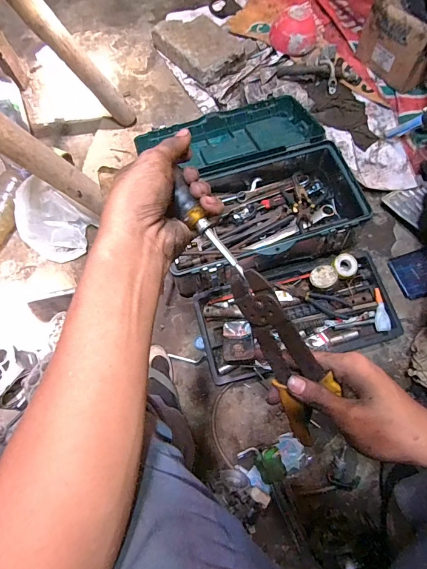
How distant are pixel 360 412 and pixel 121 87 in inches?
45.36

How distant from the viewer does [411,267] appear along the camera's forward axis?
853mm

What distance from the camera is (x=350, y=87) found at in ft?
3.375

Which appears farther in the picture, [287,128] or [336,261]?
[287,128]

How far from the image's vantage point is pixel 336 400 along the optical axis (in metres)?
0.302

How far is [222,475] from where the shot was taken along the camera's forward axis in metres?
0.677

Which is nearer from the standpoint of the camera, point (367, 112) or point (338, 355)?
point (338, 355)

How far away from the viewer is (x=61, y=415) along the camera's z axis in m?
0.220

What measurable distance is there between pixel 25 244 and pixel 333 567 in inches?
37.82

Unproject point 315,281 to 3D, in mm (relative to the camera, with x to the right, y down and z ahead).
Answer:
(226, -6, 784)

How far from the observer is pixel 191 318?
2.734ft

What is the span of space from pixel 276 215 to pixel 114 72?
2.412 ft

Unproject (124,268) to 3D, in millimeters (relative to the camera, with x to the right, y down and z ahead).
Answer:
(-62, -11, 248)

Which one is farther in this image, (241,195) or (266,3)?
(266,3)

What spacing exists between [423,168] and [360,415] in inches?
34.66

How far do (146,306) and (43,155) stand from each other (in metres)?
0.544

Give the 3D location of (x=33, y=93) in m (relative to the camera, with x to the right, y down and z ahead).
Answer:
(-0.553, -0.589, 1.091)

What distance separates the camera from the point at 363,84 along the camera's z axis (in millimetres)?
1024

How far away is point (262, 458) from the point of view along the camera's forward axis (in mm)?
695

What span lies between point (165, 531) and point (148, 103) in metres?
1.091

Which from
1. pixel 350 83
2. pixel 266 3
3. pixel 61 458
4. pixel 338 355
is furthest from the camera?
pixel 266 3

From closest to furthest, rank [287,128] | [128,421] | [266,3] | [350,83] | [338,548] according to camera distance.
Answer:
[128,421] → [338,548] → [287,128] → [350,83] → [266,3]

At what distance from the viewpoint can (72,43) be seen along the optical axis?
809 millimetres
